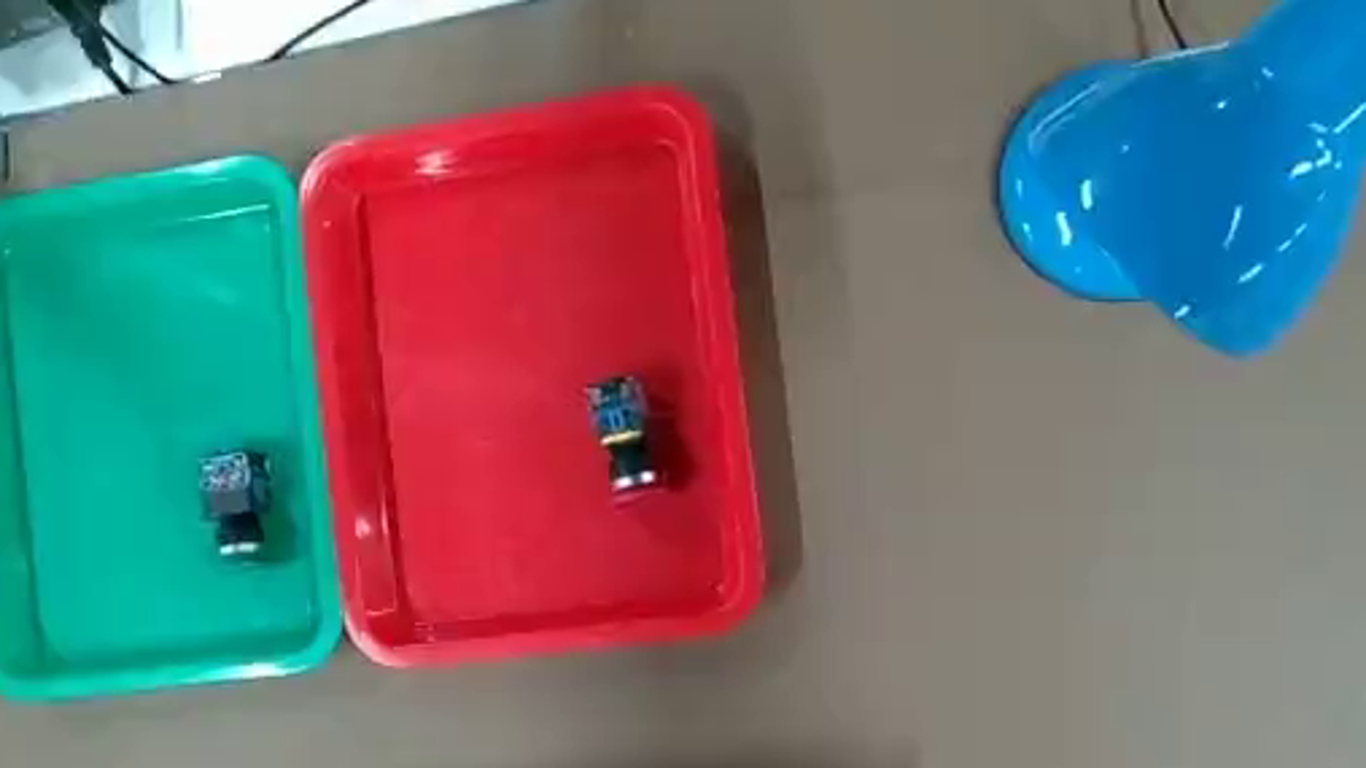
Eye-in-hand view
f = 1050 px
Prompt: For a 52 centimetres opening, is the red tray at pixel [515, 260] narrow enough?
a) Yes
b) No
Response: a

